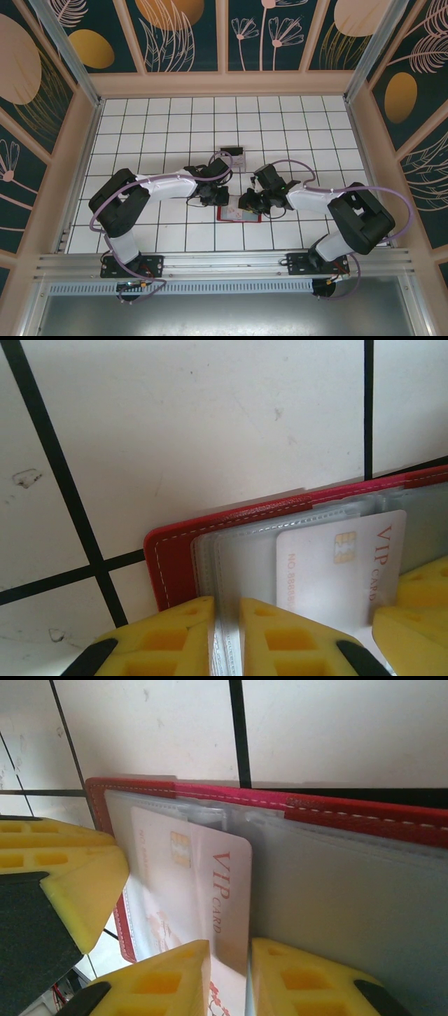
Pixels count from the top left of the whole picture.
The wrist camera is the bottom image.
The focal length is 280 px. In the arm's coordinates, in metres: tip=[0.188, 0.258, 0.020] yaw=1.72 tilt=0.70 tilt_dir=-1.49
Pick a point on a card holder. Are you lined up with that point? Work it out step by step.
Card holder: at (350, 813)
Spot straight below the gripper: (232, 950)
Gap right in the picture ≈ 0.029 m
Gap up in the picture ≈ 0.052 m
Picture right, in the arm's axes = (cos(yaw), sin(yaw)) = (cos(1.72), sin(1.72)) = (-0.149, 0.989)
Picture up, in the arm's axes = (-sin(yaw), cos(yaw)) = (-0.989, -0.149)
Move = gap right × picture right + gap up × picture up = 0.029 × (-0.149, 0.989) + 0.052 × (-0.989, -0.149) = (-0.056, 0.021) m
Goal = tip + move = (0.188, 0.258) + (-0.056, 0.021) = (0.132, 0.279) m
Distance to move = √((-0.056)² + 0.021²) = 0.060 m
Lined up (within 0.02 m)? 0.060 ≥ 0.02, so no
